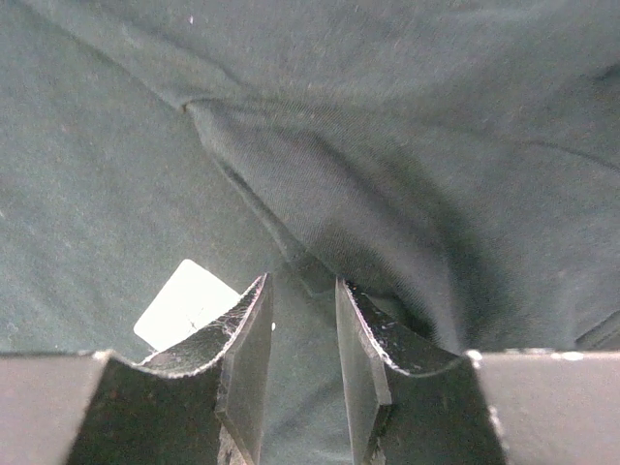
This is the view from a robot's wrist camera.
Q1. Side of the white tag at pixel (195, 297) with respect to the end effector: left or right?
A1. Left

Q2. Is it a move to the right to line the TCP up with the cloth at pixel (418, 150)? (yes/no)
A2. Yes

Q3. Tell me how far into the scene the white tag at pixel (195, 297) sits, measured from the camera.
A3. Approximately 17.2 cm

Q4. Along the approach axis only, how far from the fingertips to the cloth at pixel (418, 150)?
A4. Approximately 2.8 cm

